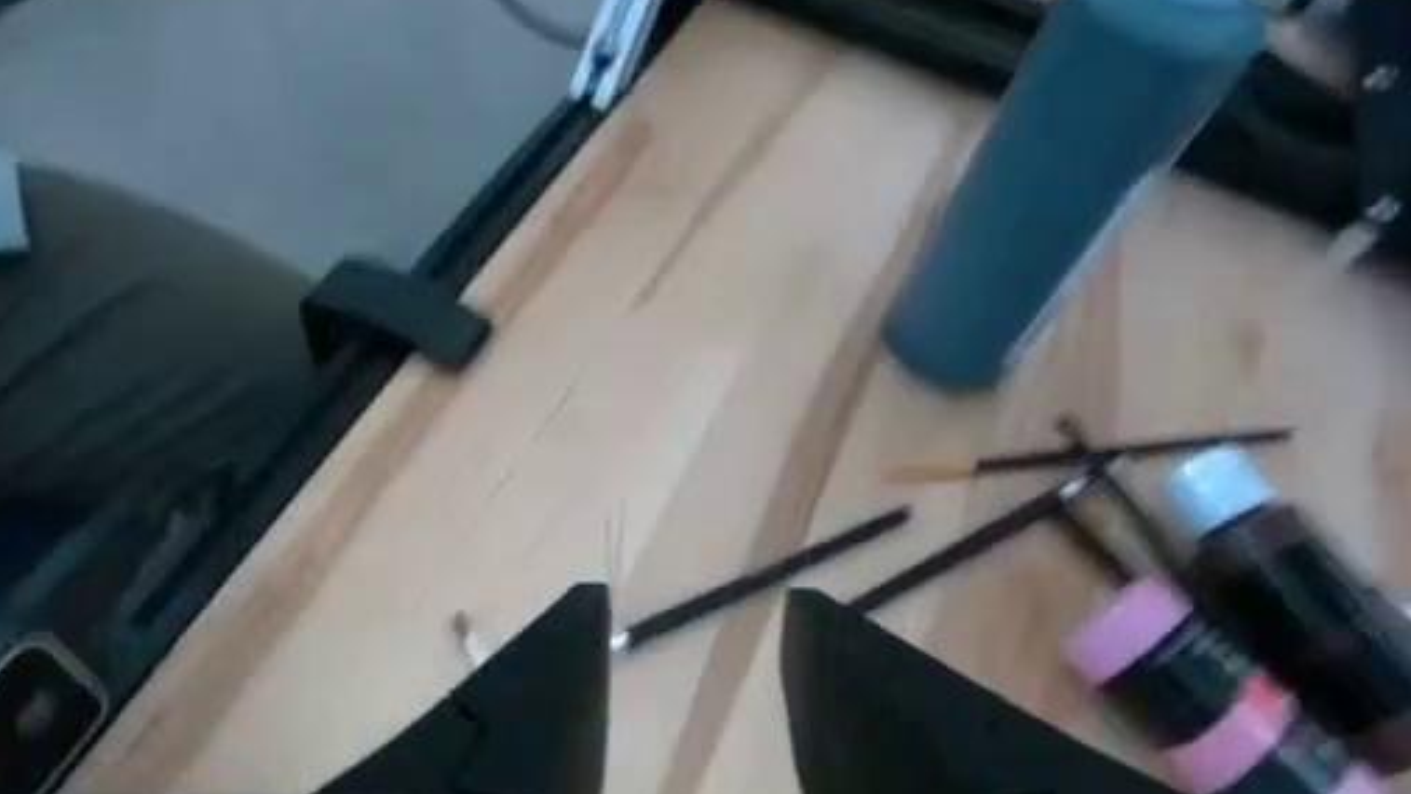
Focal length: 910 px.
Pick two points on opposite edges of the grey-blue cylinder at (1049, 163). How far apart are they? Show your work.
Actual size ≈ 4.3 cm
Endpoints: (996, 122), (1119, 218)
Size in pixels = √((1119 - 996)² + (218 - 122)²) = 156 px
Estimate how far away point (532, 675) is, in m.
0.079
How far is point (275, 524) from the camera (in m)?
0.265
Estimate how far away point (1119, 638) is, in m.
0.246
